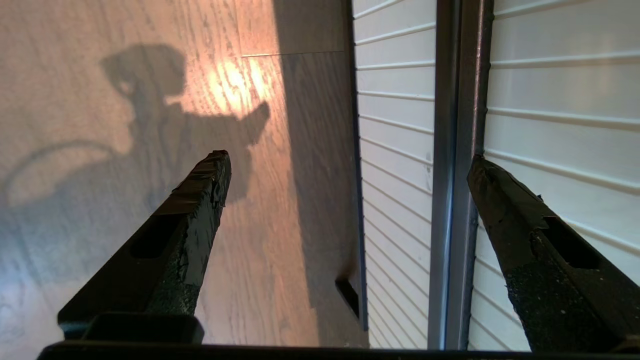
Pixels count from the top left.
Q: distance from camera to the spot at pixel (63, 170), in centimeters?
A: 33.9 cm
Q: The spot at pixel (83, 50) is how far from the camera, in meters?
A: 0.319 m
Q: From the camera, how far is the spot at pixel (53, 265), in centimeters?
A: 35.8 cm
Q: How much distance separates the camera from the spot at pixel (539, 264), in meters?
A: 0.080 m
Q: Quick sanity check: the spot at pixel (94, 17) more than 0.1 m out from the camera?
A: Yes
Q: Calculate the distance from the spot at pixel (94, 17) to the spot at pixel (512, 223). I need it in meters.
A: 0.395 m
